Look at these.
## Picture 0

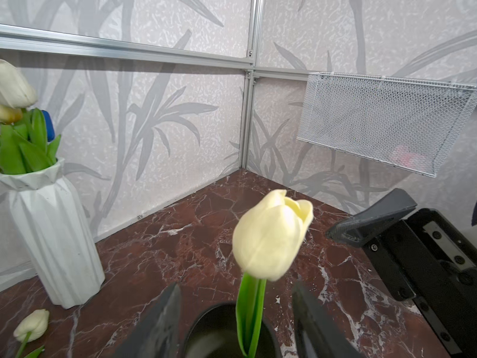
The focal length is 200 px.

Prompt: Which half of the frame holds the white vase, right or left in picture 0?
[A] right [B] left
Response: B

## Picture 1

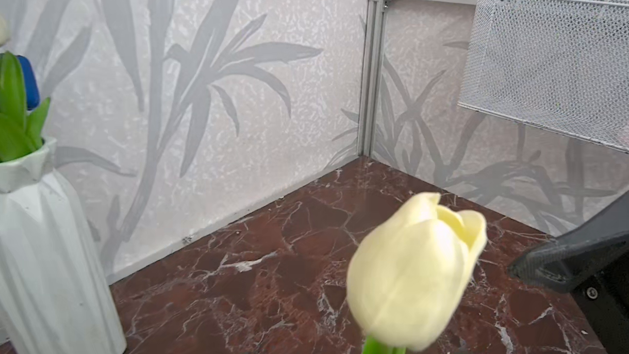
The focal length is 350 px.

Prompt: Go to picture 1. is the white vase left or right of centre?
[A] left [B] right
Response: A

